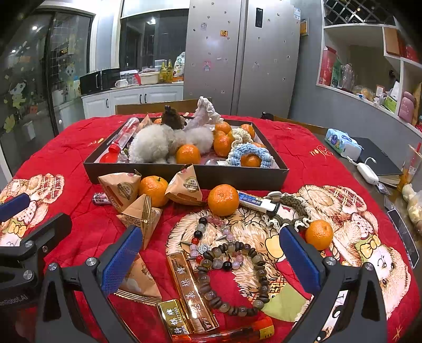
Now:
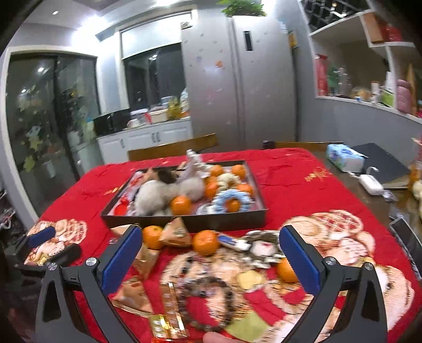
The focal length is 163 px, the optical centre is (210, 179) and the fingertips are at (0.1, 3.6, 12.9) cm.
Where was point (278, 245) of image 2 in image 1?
[302, 210]
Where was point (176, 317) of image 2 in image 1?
[197, 300]
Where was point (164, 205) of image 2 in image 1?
[167, 153]
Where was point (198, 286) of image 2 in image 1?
[222, 255]
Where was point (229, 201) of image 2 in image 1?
[247, 156]
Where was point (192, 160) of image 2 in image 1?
[206, 105]
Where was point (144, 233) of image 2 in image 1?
[144, 183]
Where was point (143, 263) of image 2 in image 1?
[144, 224]
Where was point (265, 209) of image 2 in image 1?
[286, 169]
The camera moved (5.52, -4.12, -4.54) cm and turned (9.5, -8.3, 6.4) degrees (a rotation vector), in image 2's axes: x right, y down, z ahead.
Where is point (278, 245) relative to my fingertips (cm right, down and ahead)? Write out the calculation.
In image 1: (302, 210)
Lens distortion: large, but it has little effect on this depth
With the camera's turn undone = (302, 210) rotated by (-9.5, 8.3, -6.4) degrees = (347, 230)
Shift in x = 347 - 278 = 69 px
Pixels from centre = 347 - 210 = 137 px
Depth = (focal length × move right - pixels from centre × move ahead) / shift = (163 × 5.52 - 137 × (-4.54)) / 69 = (899.76 - (-621.98)) / 69 = 1521.74 / 69 = 22.1 cm
Right of the camera ≈ 10.4 cm
Down from the camera ≈ 10.2 cm
From the fingertips = (right, down, depth) - fingertips = (10.4, 10.2, 22.1) - (0.1, 3.6, 12.9) = (10.3, 6.6, 9.2) cm
Would the fingertips close on that exact spot? no
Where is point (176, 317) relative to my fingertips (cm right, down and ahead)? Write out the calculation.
In image 1: (197, 300)
Lens distortion: too large to triangulate
Estimated depth ≈ 13.2 cm
Right of the camera ≈ -3.8 cm
Down from the camera ≈ 15.5 cm
From the fingertips = (right, down, depth) - fingertips = (-3.8, 15.5, 13.2) - (0.1, 3.6, 12.9) = (-3.9, 11.9, 0.3) cm
Would the fingertips close on that exact spot? no
